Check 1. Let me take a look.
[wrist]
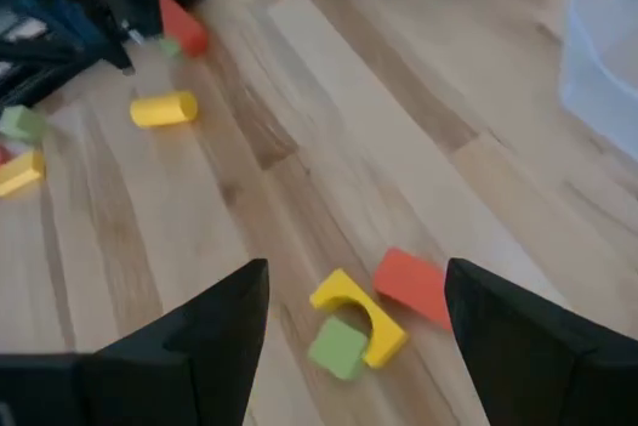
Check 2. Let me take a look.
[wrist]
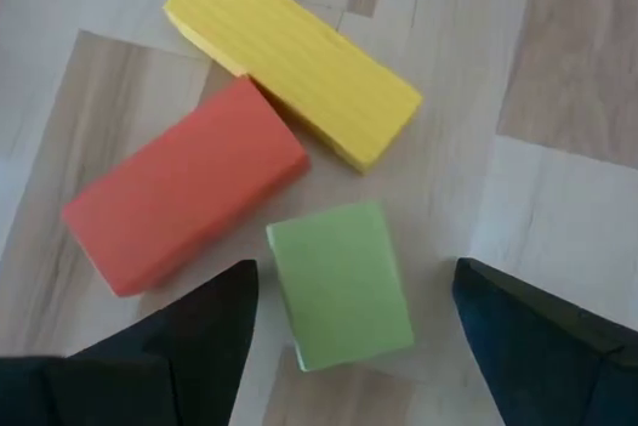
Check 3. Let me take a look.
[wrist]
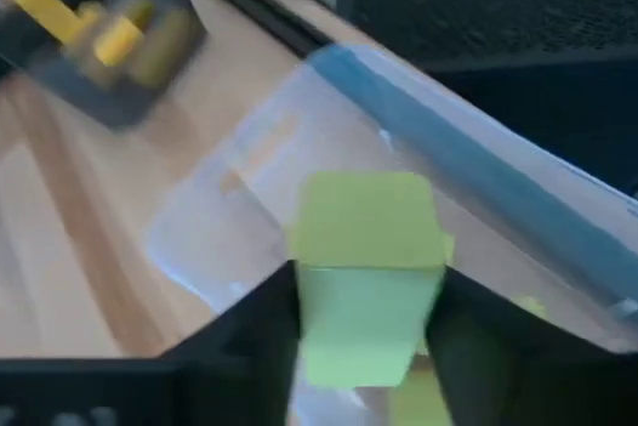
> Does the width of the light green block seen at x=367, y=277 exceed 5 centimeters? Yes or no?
No
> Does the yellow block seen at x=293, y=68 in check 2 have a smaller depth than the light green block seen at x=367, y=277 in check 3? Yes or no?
No
